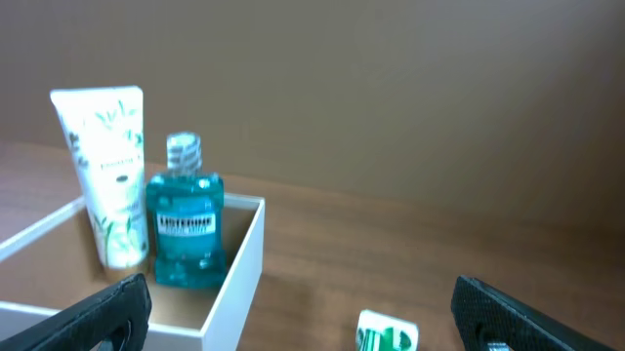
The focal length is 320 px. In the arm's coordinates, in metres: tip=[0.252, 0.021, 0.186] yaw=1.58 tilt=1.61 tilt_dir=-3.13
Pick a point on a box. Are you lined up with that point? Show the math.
Box: at (51, 267)
Where the gripper would land if it went straight down: below the image
Offset right in the image ≈ -0.229 m
Offset up in the image ≈ 0.164 m
Image right, in the arm's axes = (cos(yaw), sin(yaw)) = (cos(1.58), sin(1.58)) = (-0.009, 1.000)
Image up, in the arm's axes = (-sin(yaw), cos(yaw)) = (-1.000, -0.009)
Move = offset right × image right + offset up × image up = -0.229 × (-0.009, 1.000) + 0.164 × (-1.000, -0.009) = (-0.162, -0.230) m
New position = tip + move = (0.252, 0.021) + (-0.162, -0.230) = (0.090, -0.209) m
Distance to move = √((-0.162)² + (-0.230)²) = 0.281 m
Lined up (within 0.02 m)? 0.281 ≥ 0.02, so no
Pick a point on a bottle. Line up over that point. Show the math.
Bottle: at (186, 190)
Where the gripper would land if it went straight down: below the image
Offset right in the image ≈ -0.114 m
Offset up in the image ≈ 0.204 m
Image right, in the arm's axes = (cos(yaw), sin(yaw)) = (cos(1.58), sin(1.58)) = (-0.009, 1.000)
Image up, in the arm's axes = (-sin(yaw), cos(yaw)) = (-1.000, -0.009)
Move = offset right × image right + offset up × image up = -0.114 × (-0.009, 1.000) + 0.204 × (-1.000, -0.009) = (-0.203, -0.116) m
New position = tip + move = (0.252, 0.021) + (-0.203, -0.116) = (0.049, -0.095) m
Distance to move = √((-0.203)² + (-0.116)²) = 0.234 m
Already lined up (within 0.02 m)? 0.234 ≥ 0.02, so no
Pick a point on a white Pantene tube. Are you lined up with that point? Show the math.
White Pantene tube: at (101, 111)
Where the gripper would land if it went straight down: below the image
Offset right in the image ≈ -0.193 m
Offset up in the image ≈ 0.212 m
Image right, in the arm's axes = (cos(yaw), sin(yaw)) = (cos(1.58), sin(1.58)) = (-0.009, 1.000)
Image up, in the arm's axes = (-sin(yaw), cos(yaw)) = (-1.000, -0.009)
Move = offset right × image right + offset up × image up = -0.193 × (-0.009, 1.000) + 0.212 × (-1.000, -0.009) = (-0.210, -0.195) m
New position = tip + move = (0.252, 0.021) + (-0.210, -0.195) = (0.042, -0.174) m
Distance to move = √((-0.210)² + (-0.195)²) = 0.287 m
Lined up (within 0.02 m)? 0.287 ≥ 0.02, so no
